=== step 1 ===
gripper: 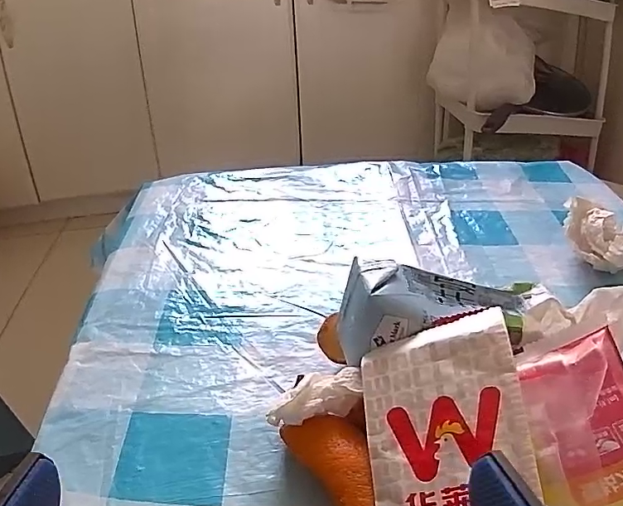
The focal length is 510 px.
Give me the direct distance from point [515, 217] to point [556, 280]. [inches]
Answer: 3.7 inches.
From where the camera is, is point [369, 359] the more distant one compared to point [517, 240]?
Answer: No.
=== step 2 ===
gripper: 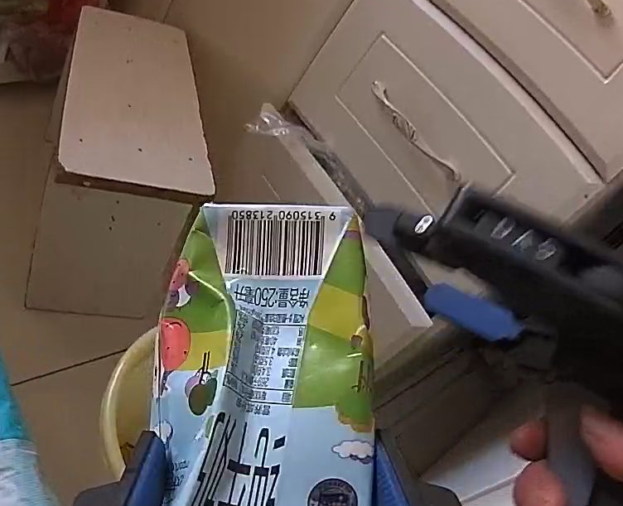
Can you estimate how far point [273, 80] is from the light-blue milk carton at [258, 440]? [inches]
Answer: 23.6 inches.
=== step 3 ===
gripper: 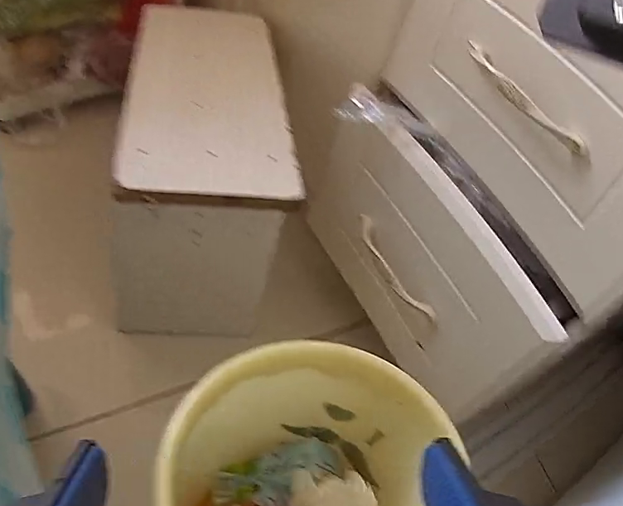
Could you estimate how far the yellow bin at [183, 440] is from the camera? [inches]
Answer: 12.0 inches.
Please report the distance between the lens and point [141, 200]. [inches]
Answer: 16.6 inches.
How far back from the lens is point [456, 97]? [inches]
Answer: 18.1 inches.
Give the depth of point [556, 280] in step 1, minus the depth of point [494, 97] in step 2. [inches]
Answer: -3.3 inches.
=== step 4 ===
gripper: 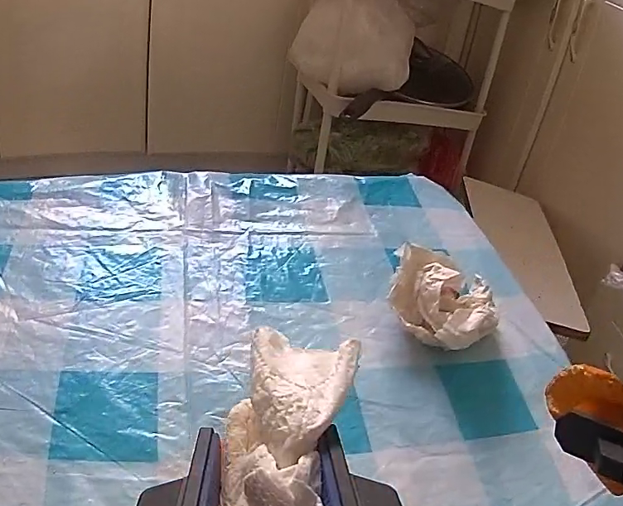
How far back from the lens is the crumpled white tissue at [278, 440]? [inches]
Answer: 4.1 inches.
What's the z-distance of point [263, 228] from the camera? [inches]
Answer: 15.2 inches.
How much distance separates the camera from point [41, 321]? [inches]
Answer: 10.8 inches.
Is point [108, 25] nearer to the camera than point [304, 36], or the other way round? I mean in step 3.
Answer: Point [304, 36].
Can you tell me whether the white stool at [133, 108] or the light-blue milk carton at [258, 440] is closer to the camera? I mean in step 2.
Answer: The light-blue milk carton.
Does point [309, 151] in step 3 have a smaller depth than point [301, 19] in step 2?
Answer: No.
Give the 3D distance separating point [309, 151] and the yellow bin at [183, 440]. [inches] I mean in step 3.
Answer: 18.7 inches.
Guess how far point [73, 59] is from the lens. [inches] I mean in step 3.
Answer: 29.6 inches.
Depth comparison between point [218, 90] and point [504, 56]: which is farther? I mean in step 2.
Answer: Point [218, 90].
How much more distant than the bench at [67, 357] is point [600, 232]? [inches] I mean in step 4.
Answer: 21.4 inches.
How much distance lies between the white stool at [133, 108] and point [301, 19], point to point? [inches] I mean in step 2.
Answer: 9.1 inches.
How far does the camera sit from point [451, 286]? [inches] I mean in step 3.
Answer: 18.7 inches.
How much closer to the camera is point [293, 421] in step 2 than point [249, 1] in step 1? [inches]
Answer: 37.7 inches.
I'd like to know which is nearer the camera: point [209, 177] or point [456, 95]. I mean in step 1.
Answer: Point [209, 177].
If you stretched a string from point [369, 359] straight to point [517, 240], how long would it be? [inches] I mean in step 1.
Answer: 9.5 inches.
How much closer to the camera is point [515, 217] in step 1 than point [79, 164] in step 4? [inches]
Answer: 27.6 inches.
